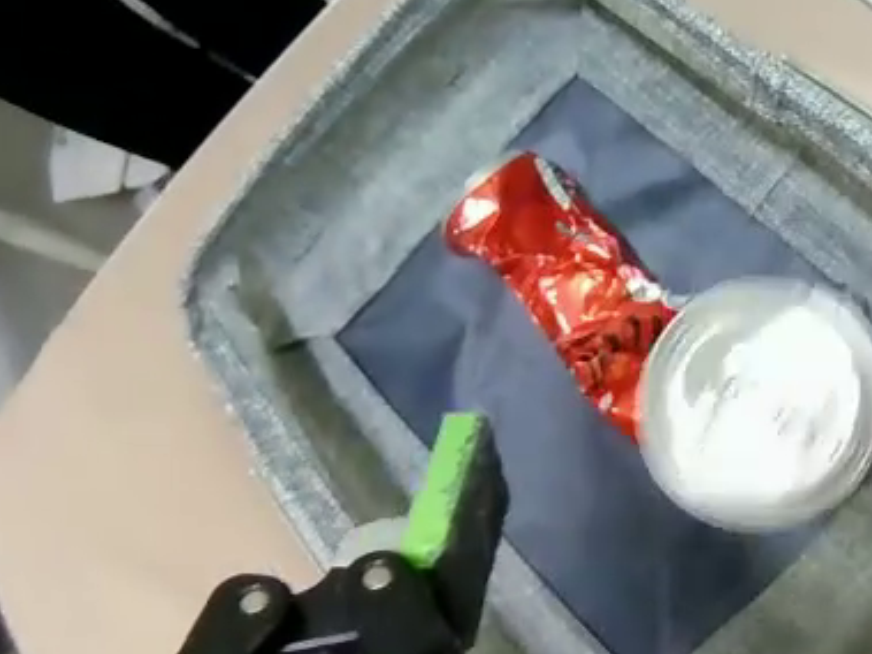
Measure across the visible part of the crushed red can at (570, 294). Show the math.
Real size ≈ 4.4 cm
Endpoints: (539, 323), (626, 244)
Size in the image = √((626 - 539)² + (323 - 244)²) = 118 px
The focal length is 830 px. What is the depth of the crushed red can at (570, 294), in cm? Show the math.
Distance from the camera = focal length · real size / size in the image = 830 · 4.4 / 118 = 30.9 cm
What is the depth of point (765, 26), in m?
0.348
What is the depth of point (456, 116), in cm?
36.9
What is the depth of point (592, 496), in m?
0.308
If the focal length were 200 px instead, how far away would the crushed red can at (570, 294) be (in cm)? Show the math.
Distance from the camera = focal length · real size / size in the image = 200 · 4.4 / 118 = 7.5 cm
